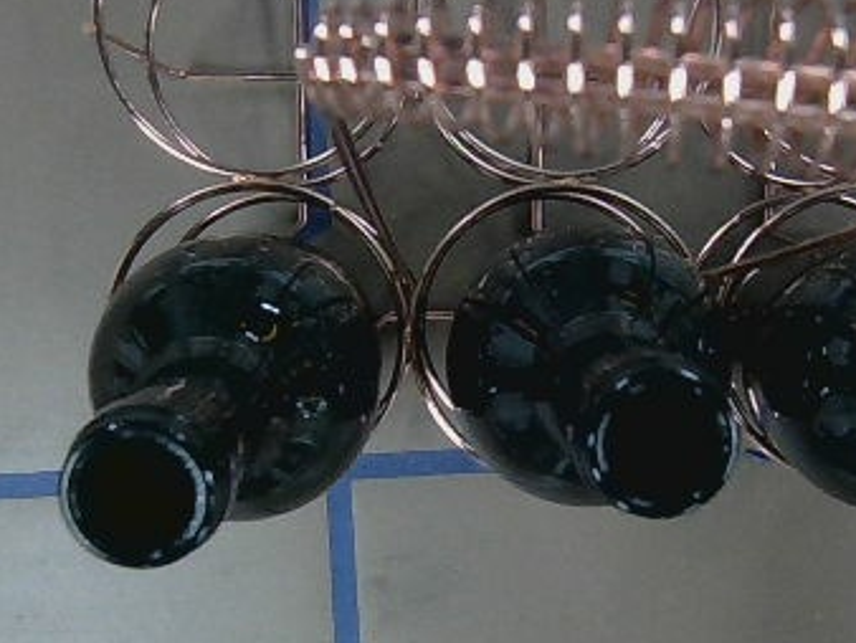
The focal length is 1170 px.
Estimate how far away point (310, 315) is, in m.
0.28
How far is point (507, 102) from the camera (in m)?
0.13
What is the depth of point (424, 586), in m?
0.46
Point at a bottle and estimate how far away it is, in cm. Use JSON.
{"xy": [234, 353], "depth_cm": 25.2}
